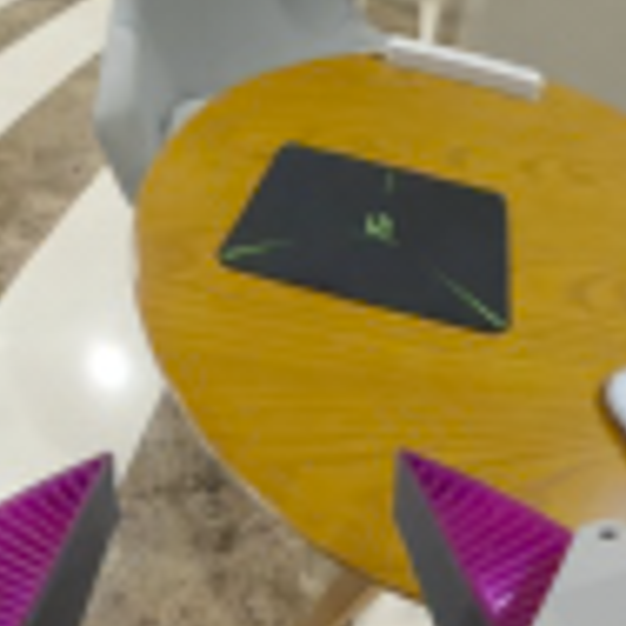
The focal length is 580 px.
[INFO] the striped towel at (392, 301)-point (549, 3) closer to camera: no striped towel in this image
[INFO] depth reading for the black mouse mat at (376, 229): 52.5 centimetres
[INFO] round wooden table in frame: yes
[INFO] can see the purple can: no
